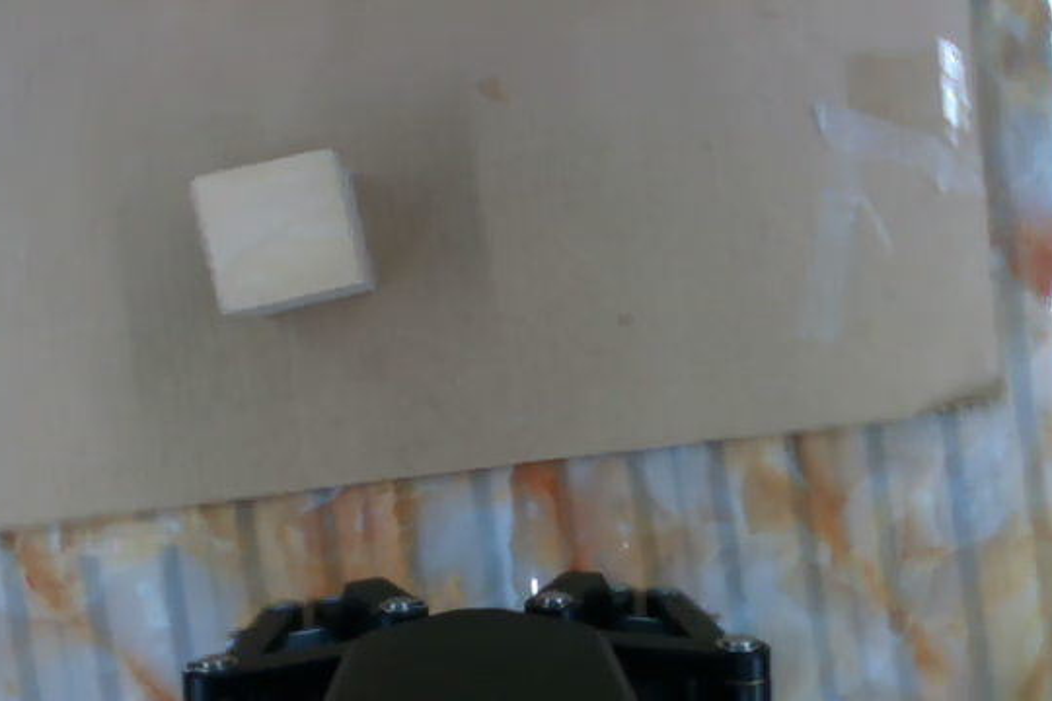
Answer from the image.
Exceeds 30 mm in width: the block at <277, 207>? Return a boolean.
True

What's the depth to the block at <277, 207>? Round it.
Estimated at 38 cm.

